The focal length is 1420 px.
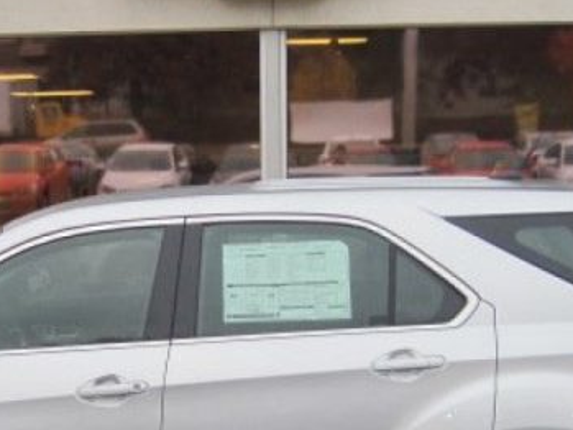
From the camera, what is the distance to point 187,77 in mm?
11294

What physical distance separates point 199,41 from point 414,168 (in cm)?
196

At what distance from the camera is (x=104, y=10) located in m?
11.1

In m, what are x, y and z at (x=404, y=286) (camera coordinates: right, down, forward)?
(0.41, 0.25, 5.03)

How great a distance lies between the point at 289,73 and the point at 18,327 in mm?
6496

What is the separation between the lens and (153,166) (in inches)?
450

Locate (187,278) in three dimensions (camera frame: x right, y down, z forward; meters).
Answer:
(-0.35, 0.22, 5.04)

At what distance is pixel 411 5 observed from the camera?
11.1 metres

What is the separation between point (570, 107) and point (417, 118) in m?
1.18

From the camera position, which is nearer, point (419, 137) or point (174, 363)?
point (174, 363)

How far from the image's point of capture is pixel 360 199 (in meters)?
5.19

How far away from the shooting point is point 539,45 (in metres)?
11.2

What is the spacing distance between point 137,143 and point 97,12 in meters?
1.08

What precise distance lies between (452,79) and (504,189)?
606 centimetres

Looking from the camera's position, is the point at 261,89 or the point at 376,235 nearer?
the point at 376,235

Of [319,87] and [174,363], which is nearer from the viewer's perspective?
[174,363]

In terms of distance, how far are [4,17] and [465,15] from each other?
11.8 feet

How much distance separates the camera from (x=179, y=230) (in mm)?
5120

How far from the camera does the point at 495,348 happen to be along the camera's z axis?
4.91 metres

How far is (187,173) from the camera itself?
37.5 ft

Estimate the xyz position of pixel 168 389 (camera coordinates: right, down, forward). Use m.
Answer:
(-0.41, 0.60, 4.84)
